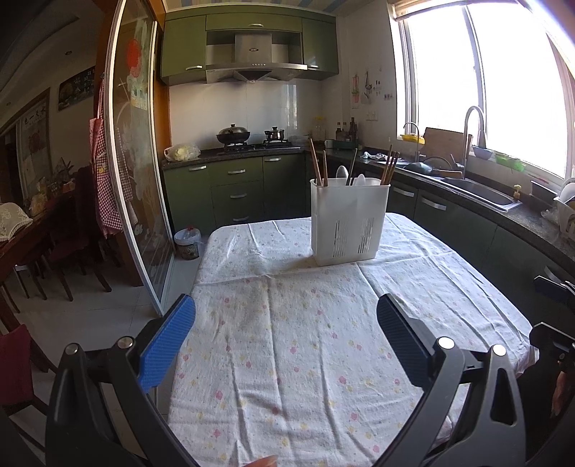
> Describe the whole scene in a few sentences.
A long table with a pale, lightly patterned cover stands in a kitchen, with a white container of utensils at its far end. Dark green cabinets and dark counters run along the back and right, with a stove, a range hood and a sink under a bright window. On the left, past a glass panel, there is a dim area with dark wooden furniture, and black gripper parts with blue pads show in the foreground.
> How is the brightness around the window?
Very bright and washed out
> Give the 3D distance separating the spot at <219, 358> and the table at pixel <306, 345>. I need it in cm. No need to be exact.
11 centimetres
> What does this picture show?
It shows a kitchen with green cabinets and a light-covered table, seen from behind a black gripper with blue pads.
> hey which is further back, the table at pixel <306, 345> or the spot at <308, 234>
the spot at <308, 234>
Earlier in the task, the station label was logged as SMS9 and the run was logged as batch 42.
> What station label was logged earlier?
SMS9
